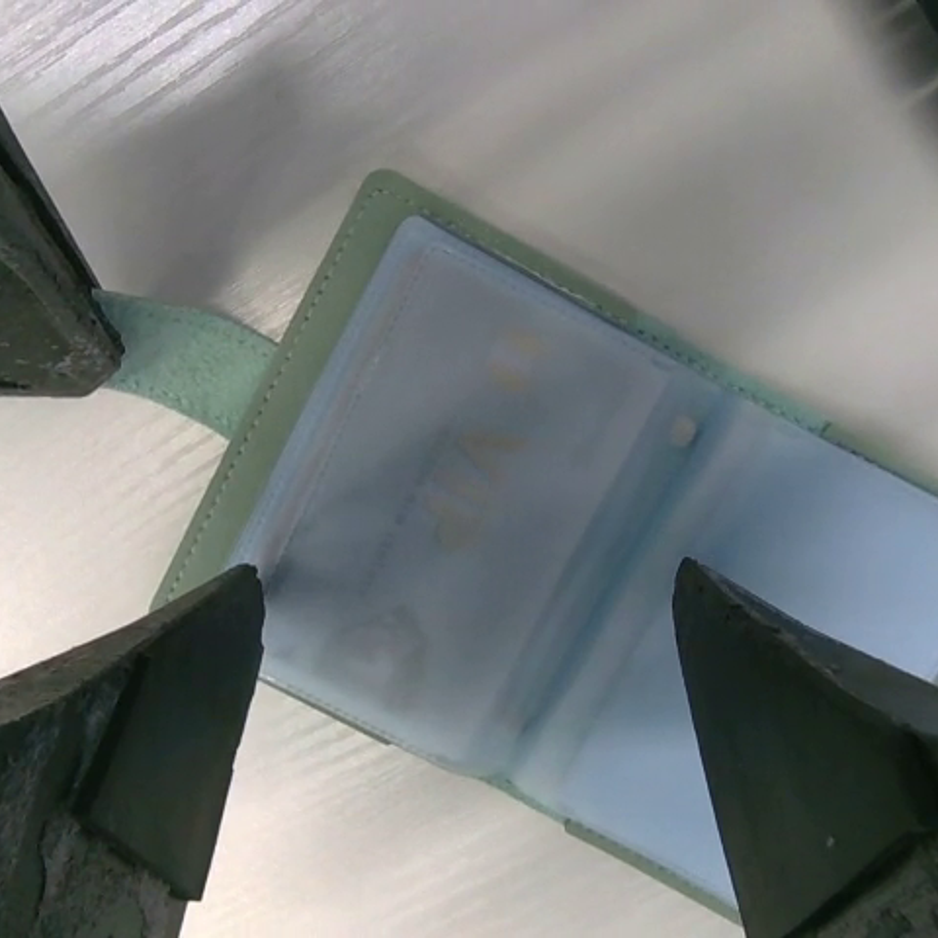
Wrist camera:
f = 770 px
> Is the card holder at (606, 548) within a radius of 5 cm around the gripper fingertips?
yes
